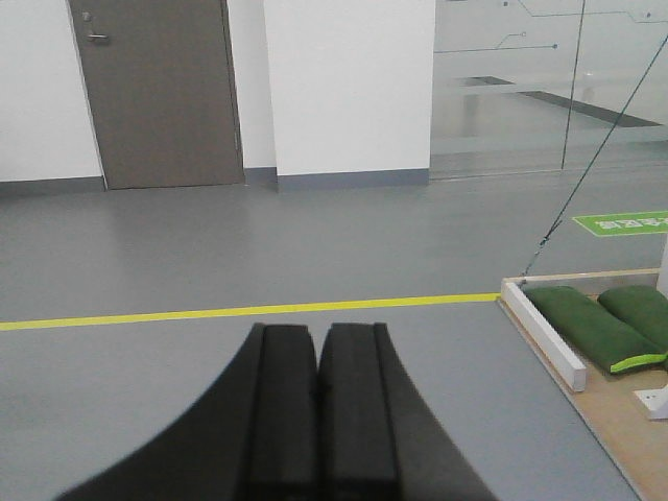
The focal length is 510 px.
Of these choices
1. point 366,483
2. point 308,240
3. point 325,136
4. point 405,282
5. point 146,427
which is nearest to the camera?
point 366,483

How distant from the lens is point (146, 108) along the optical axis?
3.193 metres

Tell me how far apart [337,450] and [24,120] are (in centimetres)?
366.0

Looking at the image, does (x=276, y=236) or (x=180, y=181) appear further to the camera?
(x=180, y=181)

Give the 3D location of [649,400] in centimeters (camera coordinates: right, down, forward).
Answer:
(82.6, 43.5, 129.0)

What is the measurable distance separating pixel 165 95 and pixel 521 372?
101.65 inches

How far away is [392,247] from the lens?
7.593 feet

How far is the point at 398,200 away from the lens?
290.2 centimetres

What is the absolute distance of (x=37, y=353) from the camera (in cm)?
169.4

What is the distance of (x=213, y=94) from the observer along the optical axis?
124.80 inches

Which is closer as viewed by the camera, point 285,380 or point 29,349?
point 285,380

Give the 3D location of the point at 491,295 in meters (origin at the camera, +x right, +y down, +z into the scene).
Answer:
(0.628, 0.254, 1.891)

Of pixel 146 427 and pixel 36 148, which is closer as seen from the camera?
pixel 146 427

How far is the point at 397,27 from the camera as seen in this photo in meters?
2.844

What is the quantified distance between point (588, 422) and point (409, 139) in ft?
6.749

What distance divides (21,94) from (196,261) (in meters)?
1.792

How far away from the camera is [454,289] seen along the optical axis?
1.944m

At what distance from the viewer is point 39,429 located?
4.490 feet

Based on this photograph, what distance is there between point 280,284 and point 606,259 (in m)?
1.357

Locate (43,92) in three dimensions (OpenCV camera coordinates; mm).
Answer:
(-1673, -815, 3135)

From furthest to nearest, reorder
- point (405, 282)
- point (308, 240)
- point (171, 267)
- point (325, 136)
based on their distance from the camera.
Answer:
1. point (325, 136)
2. point (308, 240)
3. point (171, 267)
4. point (405, 282)

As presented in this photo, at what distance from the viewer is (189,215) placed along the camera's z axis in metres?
2.850

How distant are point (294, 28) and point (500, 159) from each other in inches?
58.50
